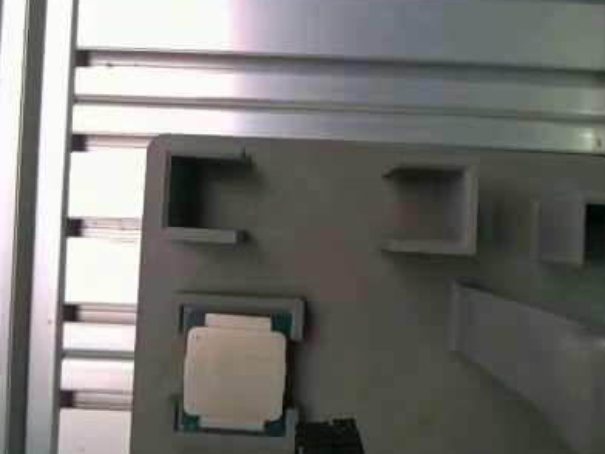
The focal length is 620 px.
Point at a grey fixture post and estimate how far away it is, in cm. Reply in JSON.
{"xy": [573, 372], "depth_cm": 14.3}
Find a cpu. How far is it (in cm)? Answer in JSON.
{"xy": [236, 376], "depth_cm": 26.3}
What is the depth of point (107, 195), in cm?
28.8
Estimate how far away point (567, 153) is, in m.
0.28
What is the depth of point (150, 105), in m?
0.29
